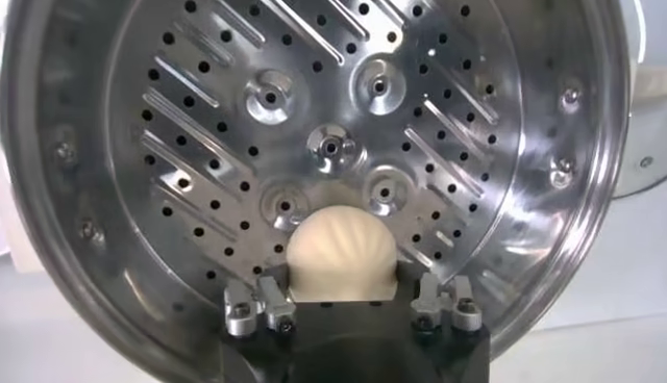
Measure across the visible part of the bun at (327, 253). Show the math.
Real size ≈ 7.6 cm
Endpoints: (286, 253), (397, 253)
Apparent size = 397 − 286 = 111 px
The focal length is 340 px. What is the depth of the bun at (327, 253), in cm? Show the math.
Depth = focal length × real size ÷ apparent size = 340 × 7.6 ÷ 111 = 23.3 cm
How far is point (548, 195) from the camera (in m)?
0.216
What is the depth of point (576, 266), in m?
0.195
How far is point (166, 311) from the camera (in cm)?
20.4
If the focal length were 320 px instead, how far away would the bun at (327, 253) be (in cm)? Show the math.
Depth = focal length × real size ÷ apparent size = 320 × 7.6 ÷ 111 = 21.9 cm
